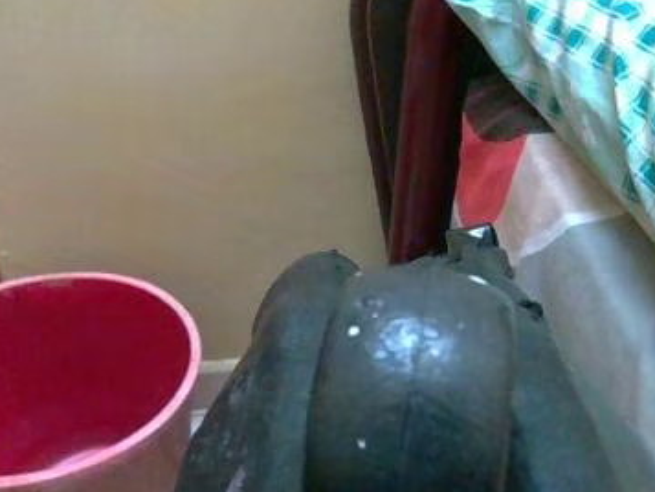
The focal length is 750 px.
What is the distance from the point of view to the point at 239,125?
2.519 feet

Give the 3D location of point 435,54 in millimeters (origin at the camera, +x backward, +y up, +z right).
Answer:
(-601, 157, 88)

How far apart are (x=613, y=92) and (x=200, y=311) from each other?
64.1 cm

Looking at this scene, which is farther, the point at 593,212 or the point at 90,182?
the point at 90,182

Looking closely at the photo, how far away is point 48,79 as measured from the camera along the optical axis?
726 mm

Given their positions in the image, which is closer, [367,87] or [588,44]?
[588,44]

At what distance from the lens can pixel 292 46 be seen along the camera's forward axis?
2.352 ft

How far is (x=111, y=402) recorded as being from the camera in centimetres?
89.3

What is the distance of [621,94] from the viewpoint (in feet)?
1.22

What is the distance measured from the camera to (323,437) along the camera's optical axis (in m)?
0.06

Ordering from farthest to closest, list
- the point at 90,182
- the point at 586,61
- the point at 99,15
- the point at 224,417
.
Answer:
1. the point at 90,182
2. the point at 99,15
3. the point at 586,61
4. the point at 224,417

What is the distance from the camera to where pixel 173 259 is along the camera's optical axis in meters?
0.87

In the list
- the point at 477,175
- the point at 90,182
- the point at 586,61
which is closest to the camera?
the point at 586,61

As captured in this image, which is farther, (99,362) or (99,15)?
(99,362)

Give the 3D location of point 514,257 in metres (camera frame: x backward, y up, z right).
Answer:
(-0.492, -0.007, 0.124)

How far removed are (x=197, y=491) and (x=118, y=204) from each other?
31.18 inches

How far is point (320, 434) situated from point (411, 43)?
0.58 meters

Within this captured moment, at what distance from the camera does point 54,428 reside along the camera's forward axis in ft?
2.95

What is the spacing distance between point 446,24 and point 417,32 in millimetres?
28

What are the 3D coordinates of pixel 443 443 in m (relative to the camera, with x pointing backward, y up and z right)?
(-0.057, -0.015, 0.009)

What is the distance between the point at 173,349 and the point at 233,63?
0.996ft

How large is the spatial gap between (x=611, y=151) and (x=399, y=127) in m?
0.35

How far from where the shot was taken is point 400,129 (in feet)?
2.21
